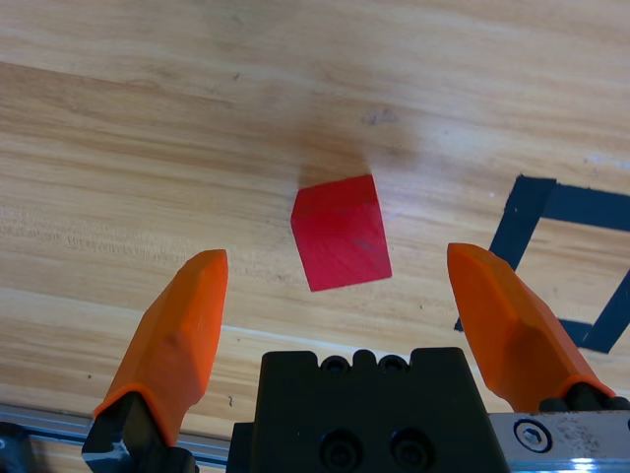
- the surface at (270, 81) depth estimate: 18.4 cm
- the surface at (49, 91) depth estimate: 19.1 cm
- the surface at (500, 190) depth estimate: 20.2 cm
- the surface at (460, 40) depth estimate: 17.2 cm
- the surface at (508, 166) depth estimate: 19.6 cm
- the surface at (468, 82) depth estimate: 17.9 cm
